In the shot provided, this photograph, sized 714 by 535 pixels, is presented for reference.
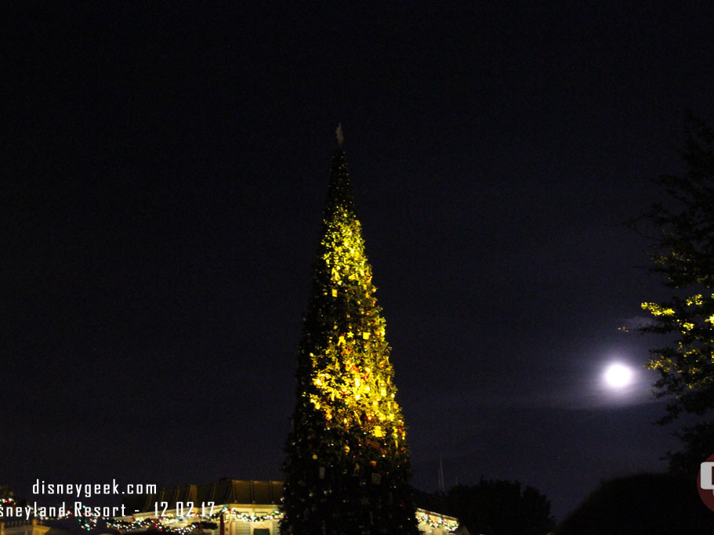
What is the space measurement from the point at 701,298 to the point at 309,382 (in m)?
7.60

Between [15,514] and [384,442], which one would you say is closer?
[384,442]

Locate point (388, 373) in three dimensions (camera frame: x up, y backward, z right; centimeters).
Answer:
(-214, -1397, 63)

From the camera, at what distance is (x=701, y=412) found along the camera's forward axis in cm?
1224

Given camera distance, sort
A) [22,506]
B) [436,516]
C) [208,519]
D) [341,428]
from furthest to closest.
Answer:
[436,516]
[208,519]
[22,506]
[341,428]

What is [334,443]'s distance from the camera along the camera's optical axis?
13020mm

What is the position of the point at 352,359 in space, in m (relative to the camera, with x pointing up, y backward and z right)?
(-1.81, -13.56, -0.09)

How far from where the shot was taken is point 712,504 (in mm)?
1546

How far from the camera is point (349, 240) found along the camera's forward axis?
1455cm

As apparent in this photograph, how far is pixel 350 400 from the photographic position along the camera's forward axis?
43.7 ft

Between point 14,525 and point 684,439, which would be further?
point 14,525

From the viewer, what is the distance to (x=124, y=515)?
2469 centimetres

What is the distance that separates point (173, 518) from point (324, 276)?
13.4 metres

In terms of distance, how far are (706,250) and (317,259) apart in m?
7.40

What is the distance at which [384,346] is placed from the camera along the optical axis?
1409 centimetres

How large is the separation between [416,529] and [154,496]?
15.2m

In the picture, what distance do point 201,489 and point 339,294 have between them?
13.5m

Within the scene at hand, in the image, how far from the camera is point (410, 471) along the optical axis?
44.9ft

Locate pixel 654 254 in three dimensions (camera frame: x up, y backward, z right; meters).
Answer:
(0.26, -13.48, 5.84)

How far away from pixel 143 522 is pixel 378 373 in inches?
394

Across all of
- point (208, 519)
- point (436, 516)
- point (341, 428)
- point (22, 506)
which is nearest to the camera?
point (341, 428)

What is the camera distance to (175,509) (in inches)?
928

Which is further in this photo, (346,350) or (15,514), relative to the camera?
(15,514)
